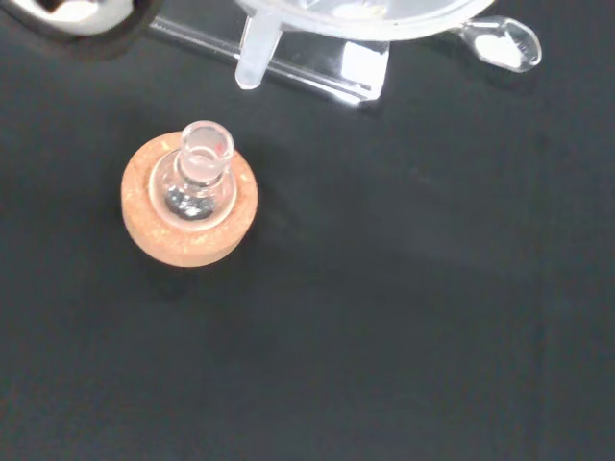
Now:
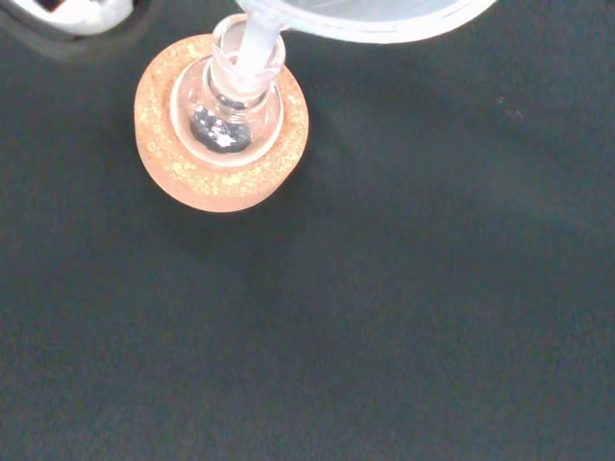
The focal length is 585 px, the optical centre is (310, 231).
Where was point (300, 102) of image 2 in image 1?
[250, 179]
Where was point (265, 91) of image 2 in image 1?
[221, 173]
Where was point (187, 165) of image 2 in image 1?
[163, 231]
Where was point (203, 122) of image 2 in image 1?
[174, 198]
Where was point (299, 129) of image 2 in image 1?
[250, 199]
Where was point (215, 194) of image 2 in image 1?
[186, 252]
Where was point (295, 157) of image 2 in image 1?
[248, 221]
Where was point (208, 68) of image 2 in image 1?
[177, 158]
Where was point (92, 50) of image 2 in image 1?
[87, 147]
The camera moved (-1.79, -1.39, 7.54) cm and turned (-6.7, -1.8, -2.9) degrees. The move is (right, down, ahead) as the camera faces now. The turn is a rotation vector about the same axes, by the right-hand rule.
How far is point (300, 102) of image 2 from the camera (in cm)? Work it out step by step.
In image 1: (250, 179)
Lens distortion: small
With the camera's turn undone = (250, 179) rotated by (6.7, 1.8, 2.9) degrees = (272, 107)
Parallax in x = 272 − 300 = -28 px
Pixels from centre = 272 − 310 = -38 px
Depth = (focal length × move right − pixels from centre × move ahead) / parallax = (585 × (-1.79) − (-38) × 7.54) / (-28) = (-1047.15 − (-286.52)) / (-28) = -760.63 / (-28) = 27.2 cm
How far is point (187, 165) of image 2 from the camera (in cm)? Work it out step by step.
In image 1: (163, 231)
Lens distortion: small
With the camera's turn undone = (163, 231) rotated by (6.7, 1.8, 2.9) degrees = (183, 156)
Parallax in y = 156 − 165 = -9 px, too small to triangulate
Depth by eye ≈ 25.7 cm
